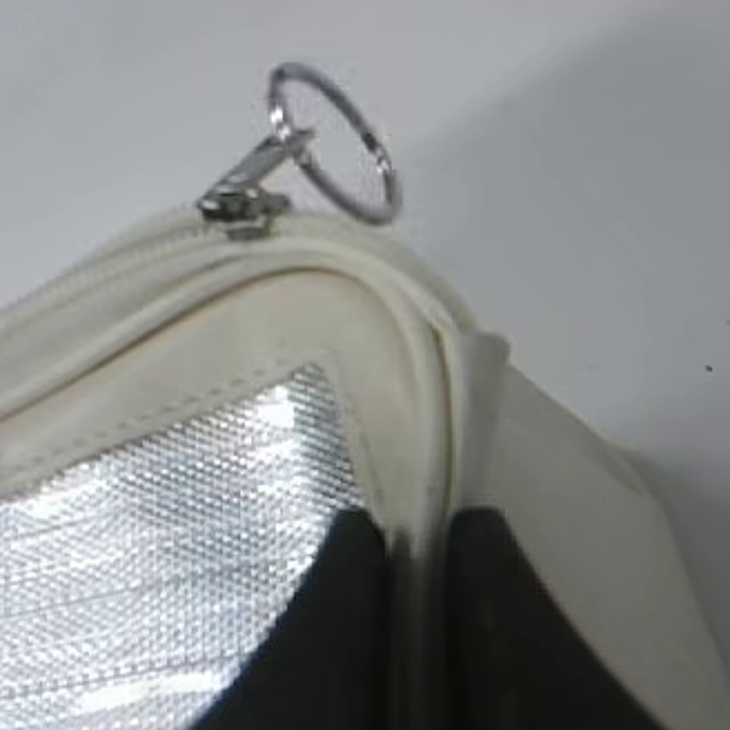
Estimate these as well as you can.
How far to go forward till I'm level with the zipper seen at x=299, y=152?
Roughly 20.2 cm.

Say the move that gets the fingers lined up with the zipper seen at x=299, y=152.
3.0 cm left, 0.5 cm up.

